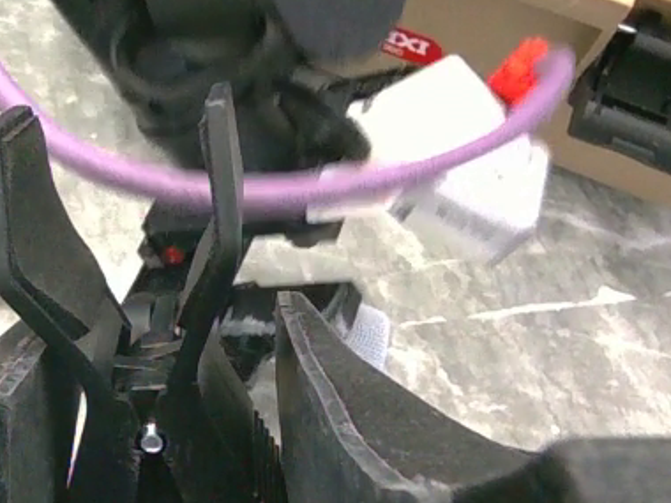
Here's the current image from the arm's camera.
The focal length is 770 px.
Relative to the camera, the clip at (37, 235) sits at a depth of 0.110 meters.
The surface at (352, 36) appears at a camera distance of 0.198 meters.
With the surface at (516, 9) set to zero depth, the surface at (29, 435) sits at -0.304 meters.
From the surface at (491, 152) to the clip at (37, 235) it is 0.160 meters.
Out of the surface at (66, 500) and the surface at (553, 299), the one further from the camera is the surface at (553, 299).
